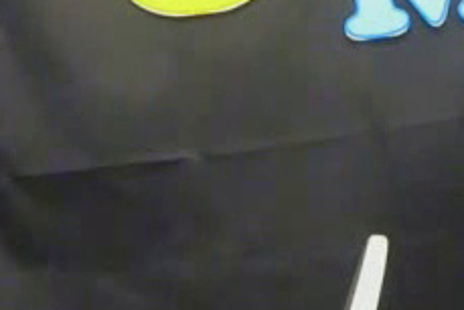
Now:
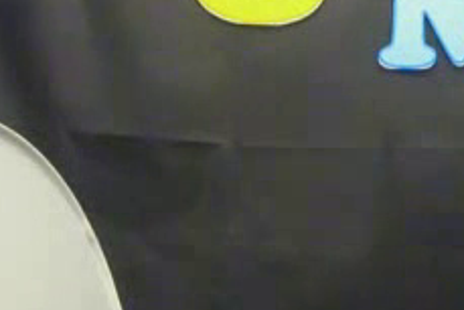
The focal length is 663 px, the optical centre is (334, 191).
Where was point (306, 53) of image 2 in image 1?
[263, 37]
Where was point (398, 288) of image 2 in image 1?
[416, 283]
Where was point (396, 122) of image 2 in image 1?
[377, 99]
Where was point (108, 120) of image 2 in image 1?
[52, 154]
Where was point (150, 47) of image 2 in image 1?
[84, 61]
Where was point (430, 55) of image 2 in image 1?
[402, 19]
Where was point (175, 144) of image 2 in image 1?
[134, 165]
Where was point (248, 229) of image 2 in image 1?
[238, 247]
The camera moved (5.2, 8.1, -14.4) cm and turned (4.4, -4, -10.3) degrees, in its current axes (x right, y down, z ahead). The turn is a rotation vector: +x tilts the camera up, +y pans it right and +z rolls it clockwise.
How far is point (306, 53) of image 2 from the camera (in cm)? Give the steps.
Same point in image 1: (263, 37)
Lens distortion: too large to triangulate
Estimated depth ≈ 123.7 cm
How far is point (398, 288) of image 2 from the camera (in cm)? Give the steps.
Same point in image 1: (416, 283)
Lens distortion: too large to triangulate
Estimated depth ≈ 120.9 cm
